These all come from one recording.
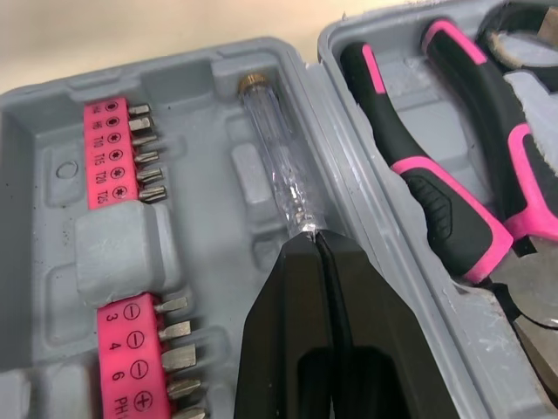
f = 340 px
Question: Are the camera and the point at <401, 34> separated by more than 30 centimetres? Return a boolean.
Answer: False

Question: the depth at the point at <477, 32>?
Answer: 15.5 centimetres

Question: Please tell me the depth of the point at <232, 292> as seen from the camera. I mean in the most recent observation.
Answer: 11.0 centimetres

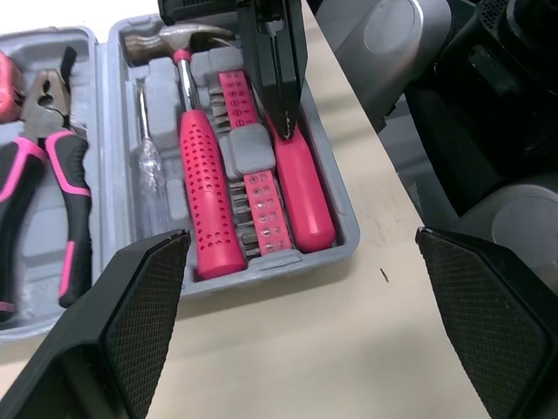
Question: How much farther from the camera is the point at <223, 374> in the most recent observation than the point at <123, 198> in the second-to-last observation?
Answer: 4.9 centimetres

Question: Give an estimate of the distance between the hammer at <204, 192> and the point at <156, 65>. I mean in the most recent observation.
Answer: 10.3 centimetres

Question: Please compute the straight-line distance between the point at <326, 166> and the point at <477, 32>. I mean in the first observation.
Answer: 10.6 centimetres

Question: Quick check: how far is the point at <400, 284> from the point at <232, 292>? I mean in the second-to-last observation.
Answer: 5.2 centimetres

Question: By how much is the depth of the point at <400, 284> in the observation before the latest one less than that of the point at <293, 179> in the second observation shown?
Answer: 8.0 centimetres

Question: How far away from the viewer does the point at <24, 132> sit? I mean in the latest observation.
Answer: 20.3 centimetres

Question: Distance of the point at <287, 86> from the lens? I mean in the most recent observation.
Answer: 17.0 centimetres

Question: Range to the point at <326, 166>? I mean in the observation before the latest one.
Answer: 11.9 centimetres

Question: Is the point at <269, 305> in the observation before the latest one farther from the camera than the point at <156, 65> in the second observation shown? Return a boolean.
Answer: False

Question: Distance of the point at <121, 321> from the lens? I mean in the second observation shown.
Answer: 6.1 centimetres

